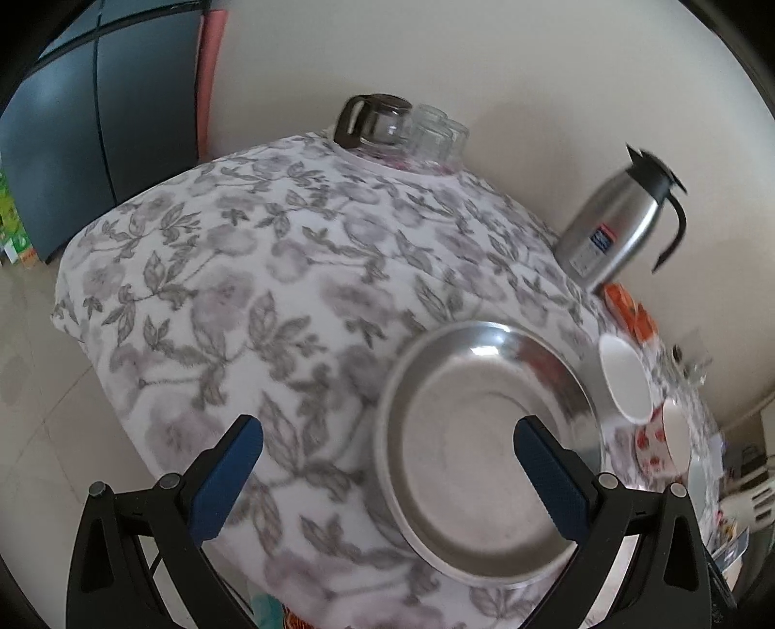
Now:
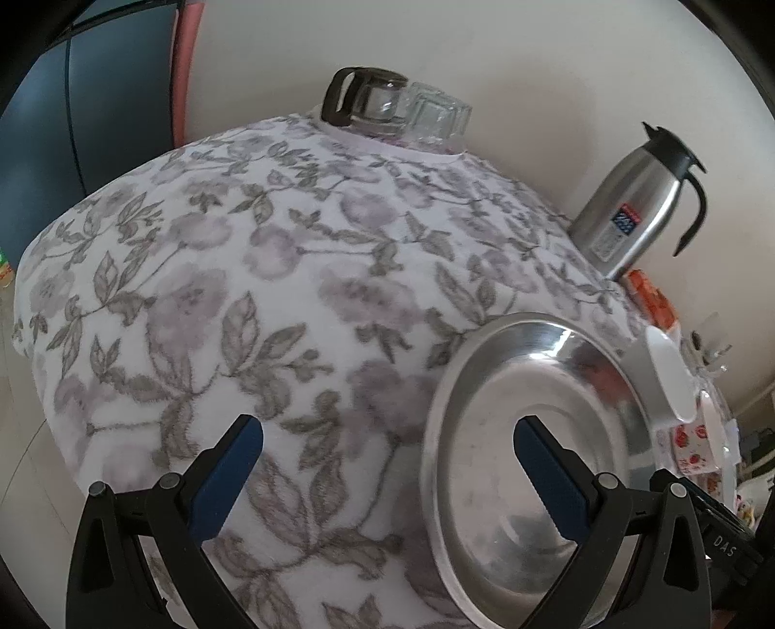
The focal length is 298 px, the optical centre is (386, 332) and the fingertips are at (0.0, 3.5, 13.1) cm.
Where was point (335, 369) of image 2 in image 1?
[329, 349]
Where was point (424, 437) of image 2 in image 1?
[377, 412]
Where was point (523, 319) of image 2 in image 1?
[477, 322]
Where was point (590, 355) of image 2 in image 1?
[542, 356]
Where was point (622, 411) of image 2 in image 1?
[570, 407]
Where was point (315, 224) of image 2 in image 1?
[322, 239]
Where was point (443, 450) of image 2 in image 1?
[396, 420]
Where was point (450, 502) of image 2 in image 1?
[402, 456]
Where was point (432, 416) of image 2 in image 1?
[383, 396]
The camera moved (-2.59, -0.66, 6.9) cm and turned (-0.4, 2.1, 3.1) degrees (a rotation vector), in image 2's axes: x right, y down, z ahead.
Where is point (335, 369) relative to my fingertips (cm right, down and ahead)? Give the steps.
Same point in image 1: (329, 349)
Lens distortion: small
Corrected for the turn = (329, 349) rotated by (0.4, -2.1, -3.1) degrees = (319, 350)
Disparity in y = 350 - 369 = -19 px
Pixels from centre = 350 - 332 = 18 px
Depth = (focal length · move down - pixels from centre · move ahead) / disparity = (298 · (-0.66) - 18 · 6.9) / (-19) = (-196.68 - 124.2) / (-19) = -320.88 / (-19) = 16.9 cm
Right of the camera = (x - centre x) · depth / focal length = (335 - 386) · 16.9 / 298 = -2.9 cm
Down from the camera = (y - centre y) · depth / focal length = (369 - 332) · 16.9 / 298 = 2.1 cm
From the fingertips = (right, down, depth) - fingertips = (-2.9, 2.1, 16.9) - (0.0, 3.5, 13.1) = (-2.9, -1.4, 3.8) cm
Would closing now pinch that exact spot? no
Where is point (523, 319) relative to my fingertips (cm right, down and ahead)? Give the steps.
Same point in image 1: (477, 322)
Lens distortion: too large to triangulate
Estimated depth ≈ 19.5 cm
Right of the camera ≈ 9.7 cm
Down from the camera ≈ -1.0 cm
From the fingertips = (right, down, depth) - fingertips = (9.7, -1.0, 19.5) - (0.0, 3.5, 13.1) = (9.7, -4.5, 6.4) cm
Would closing now pinch that exact spot? no
